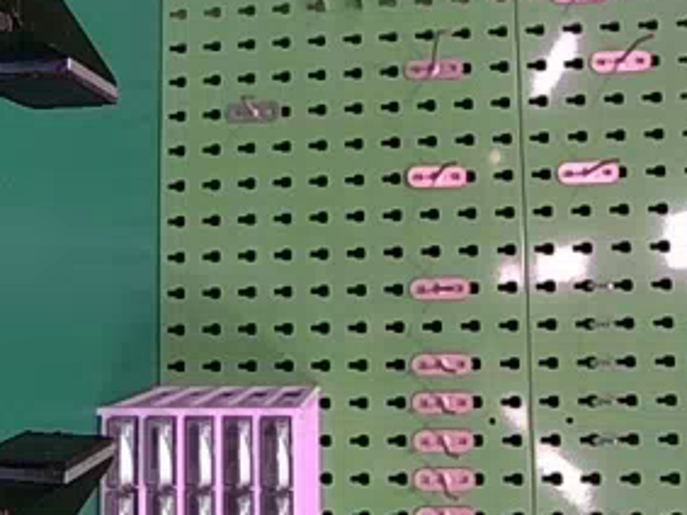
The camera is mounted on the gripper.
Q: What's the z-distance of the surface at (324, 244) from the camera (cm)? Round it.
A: Its depth is about 71cm.
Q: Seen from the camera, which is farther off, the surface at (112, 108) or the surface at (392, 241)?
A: The surface at (392, 241) is deeper.
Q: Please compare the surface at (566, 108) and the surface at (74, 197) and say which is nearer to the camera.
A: It's the surface at (74, 197).
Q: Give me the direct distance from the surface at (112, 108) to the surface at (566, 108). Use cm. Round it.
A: Close to 57cm.
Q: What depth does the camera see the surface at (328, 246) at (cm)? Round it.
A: Around 71cm.
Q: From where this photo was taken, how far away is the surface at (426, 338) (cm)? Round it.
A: It's about 69cm away.
